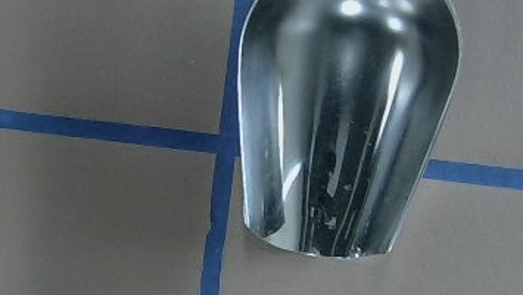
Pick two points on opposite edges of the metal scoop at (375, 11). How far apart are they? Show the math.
Real size ≈ 8.9 cm
Endpoints: (249, 11), (453, 11)
Size in the image = 453 - 249 = 204 px
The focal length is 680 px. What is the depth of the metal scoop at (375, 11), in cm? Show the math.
Distance = focal length × real size / size in the image = 680 × 8.9 / 204 = 29.7 cm
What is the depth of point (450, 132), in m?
0.339
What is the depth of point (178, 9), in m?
0.356
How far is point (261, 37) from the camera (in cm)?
31.8
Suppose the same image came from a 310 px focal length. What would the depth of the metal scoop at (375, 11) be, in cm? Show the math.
Distance = focal length × real size / size in the image = 310 × 8.9 / 204 = 13.5 cm
